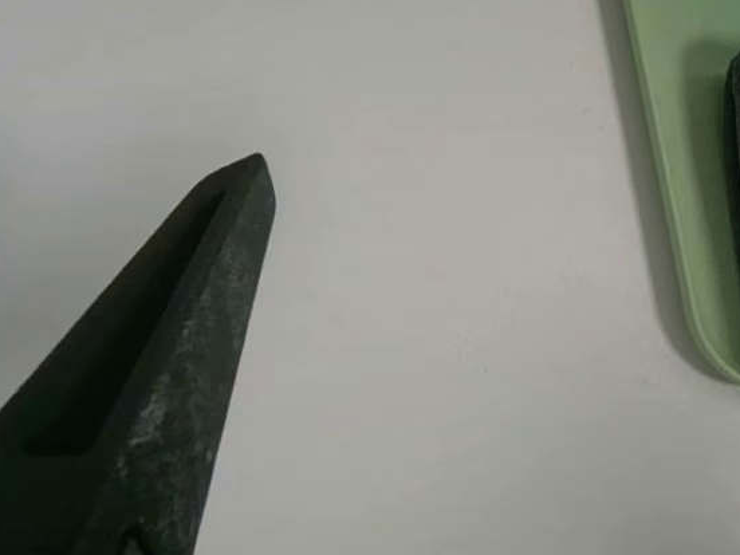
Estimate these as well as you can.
Less than 43 cm between the lens and the spot at pixel (355, 27)? Yes.
What's the distance to the spot at pixel (443, 302) from the camera position? About 31.5 cm.
depth of the spot at pixel (499, 496) About 30.8 cm.
Quick check: how far is the spot at pixel (575, 452) from the spot at pixel (377, 453)? About 7.1 cm.
